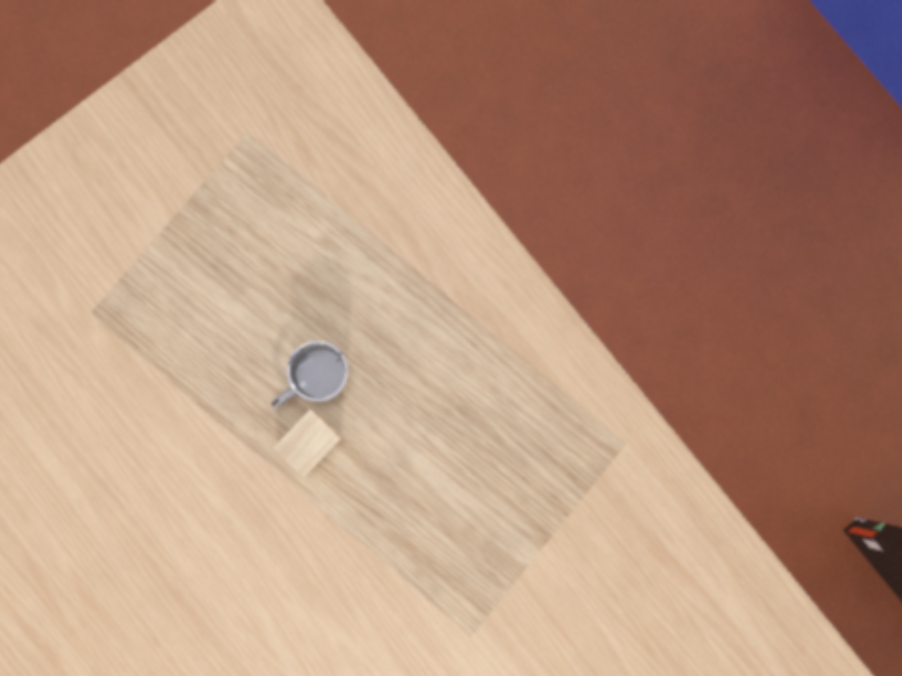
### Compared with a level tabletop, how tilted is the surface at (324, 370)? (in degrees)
0°

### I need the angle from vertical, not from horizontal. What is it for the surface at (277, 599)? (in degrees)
90°

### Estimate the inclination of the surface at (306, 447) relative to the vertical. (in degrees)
90°

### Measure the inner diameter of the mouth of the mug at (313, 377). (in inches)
2.6 inches

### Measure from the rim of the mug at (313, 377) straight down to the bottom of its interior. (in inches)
3.1 inches

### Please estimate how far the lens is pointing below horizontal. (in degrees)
83°

